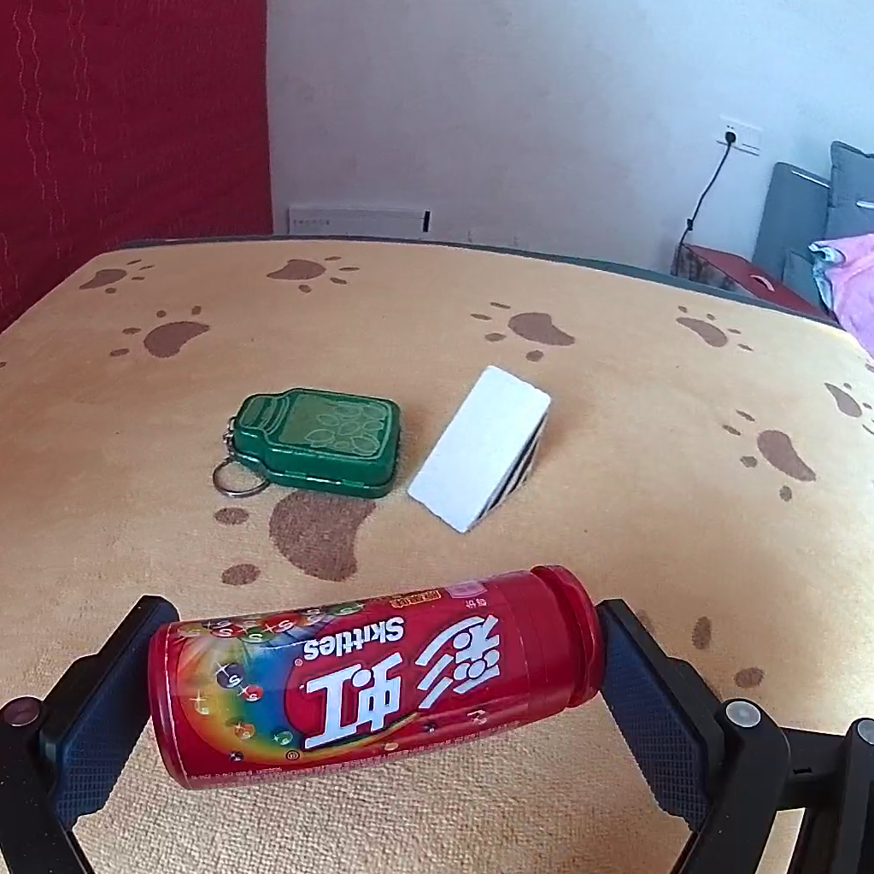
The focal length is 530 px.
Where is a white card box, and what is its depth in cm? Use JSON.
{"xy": [478, 447], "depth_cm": 19.0}
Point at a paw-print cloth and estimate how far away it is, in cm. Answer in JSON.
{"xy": [38, 524], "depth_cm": 18.0}
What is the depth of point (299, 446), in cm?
19.0
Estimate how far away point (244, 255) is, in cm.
38.8
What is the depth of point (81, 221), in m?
0.438
